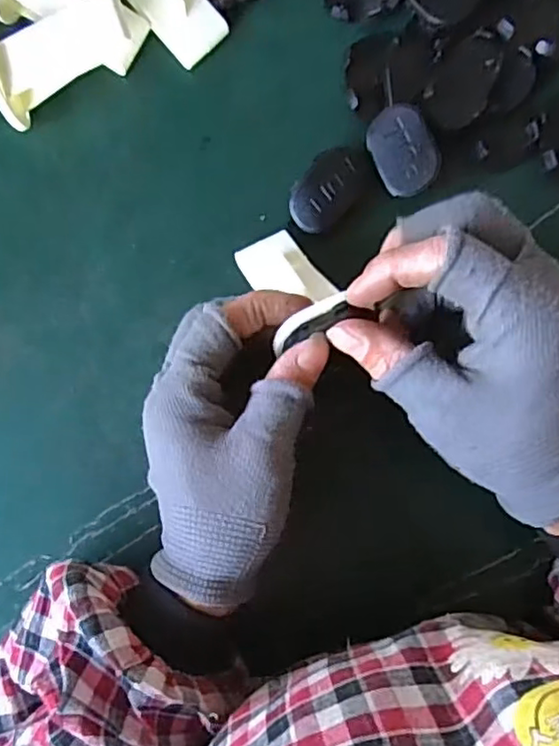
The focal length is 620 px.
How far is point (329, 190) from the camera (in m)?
0.315
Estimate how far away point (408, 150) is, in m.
0.306
